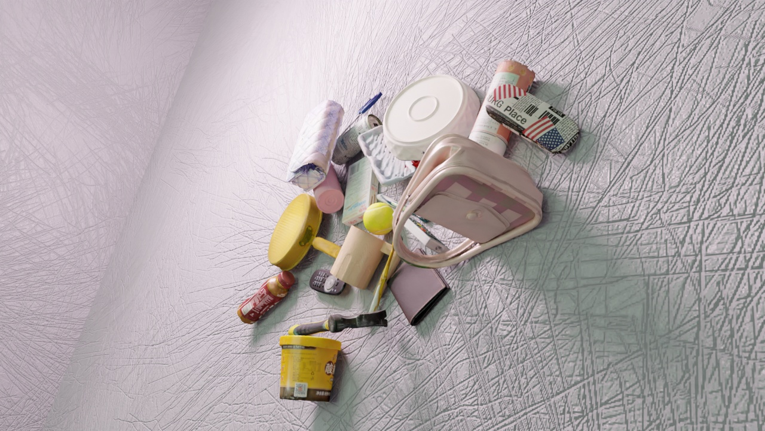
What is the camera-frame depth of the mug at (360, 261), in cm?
107.1
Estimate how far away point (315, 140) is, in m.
1.224
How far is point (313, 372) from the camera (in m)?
0.981
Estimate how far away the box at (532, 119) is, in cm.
88.4
